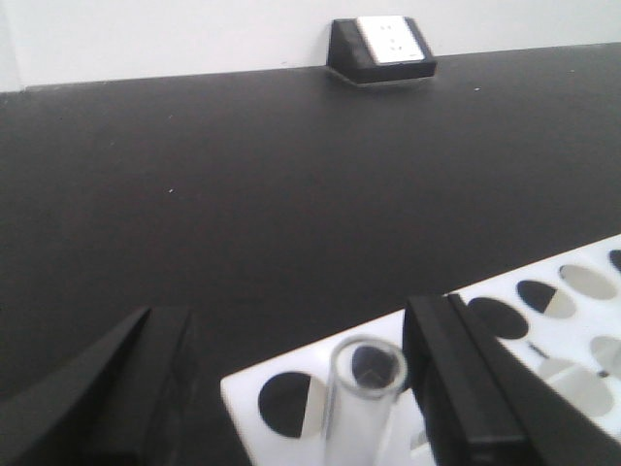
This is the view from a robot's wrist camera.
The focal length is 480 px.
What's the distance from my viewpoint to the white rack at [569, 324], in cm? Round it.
roughly 19 centimetres
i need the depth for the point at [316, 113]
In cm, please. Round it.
roughly 59 centimetres
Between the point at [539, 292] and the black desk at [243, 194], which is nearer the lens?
the point at [539, 292]
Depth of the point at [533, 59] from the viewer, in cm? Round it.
roughly 88 centimetres
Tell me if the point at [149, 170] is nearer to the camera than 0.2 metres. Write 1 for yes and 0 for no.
0
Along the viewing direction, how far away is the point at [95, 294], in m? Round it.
roughly 0.31 metres
